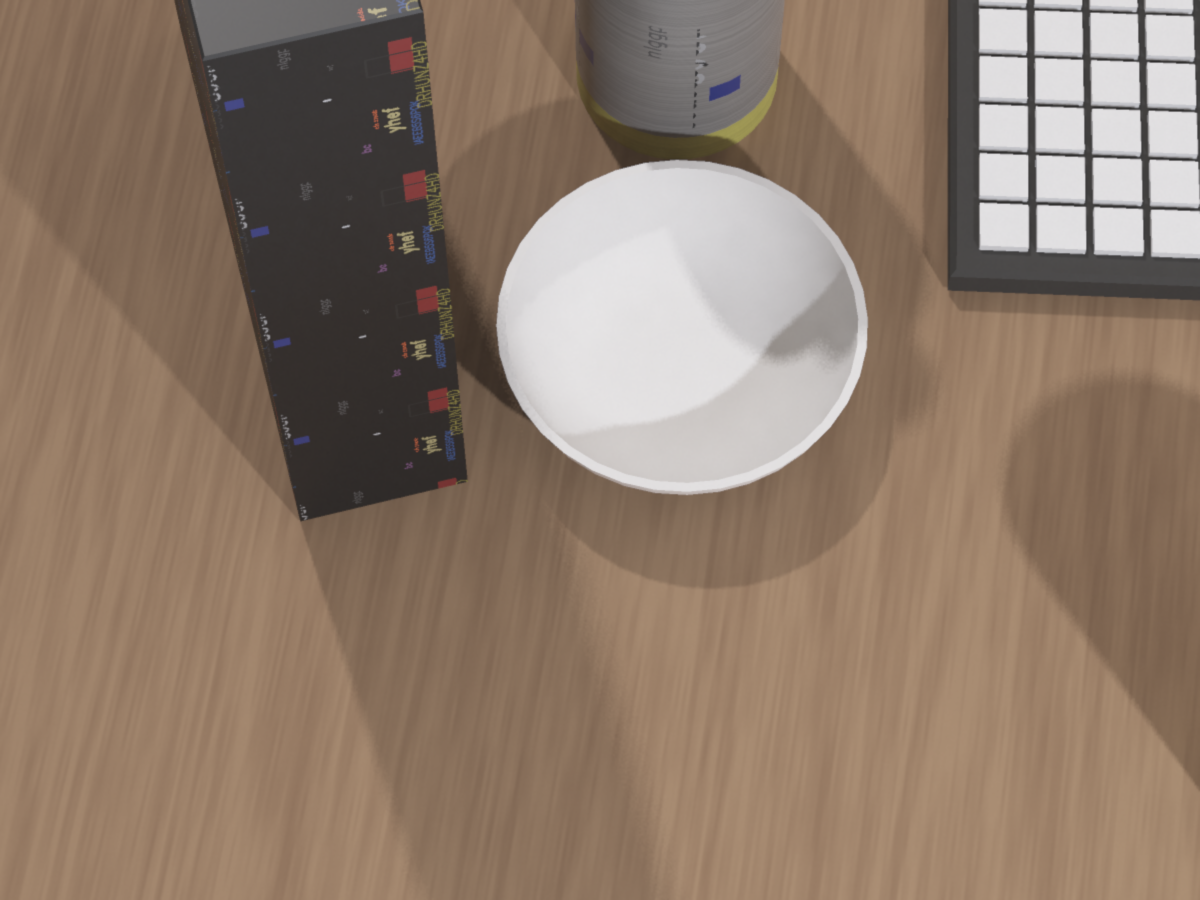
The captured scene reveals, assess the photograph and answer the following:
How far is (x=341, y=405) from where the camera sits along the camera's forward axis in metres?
1.011

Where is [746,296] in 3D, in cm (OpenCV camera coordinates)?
(4.9, -5.1, 111.0)

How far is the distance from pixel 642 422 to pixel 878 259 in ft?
0.333

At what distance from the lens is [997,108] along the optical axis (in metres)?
1.125

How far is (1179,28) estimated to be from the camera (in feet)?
3.733

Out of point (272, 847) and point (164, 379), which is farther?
point (164, 379)

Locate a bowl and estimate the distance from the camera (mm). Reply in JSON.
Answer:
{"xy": [682, 326], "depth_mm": 1105}

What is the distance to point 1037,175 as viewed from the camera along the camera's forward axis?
1114 mm

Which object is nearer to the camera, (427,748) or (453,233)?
(427,748)

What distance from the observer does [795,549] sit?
1.076 meters

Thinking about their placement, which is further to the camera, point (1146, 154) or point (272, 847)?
point (1146, 154)

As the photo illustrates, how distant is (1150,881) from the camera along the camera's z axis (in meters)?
1.029

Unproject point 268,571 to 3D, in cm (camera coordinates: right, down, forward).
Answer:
(-10.7, 3.9, 107.3)

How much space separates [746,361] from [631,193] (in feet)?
0.222

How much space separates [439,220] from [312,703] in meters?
0.200

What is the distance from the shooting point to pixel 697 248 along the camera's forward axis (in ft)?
3.651

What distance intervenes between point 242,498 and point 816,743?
20.3 cm

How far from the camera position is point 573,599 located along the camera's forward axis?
1.069 m
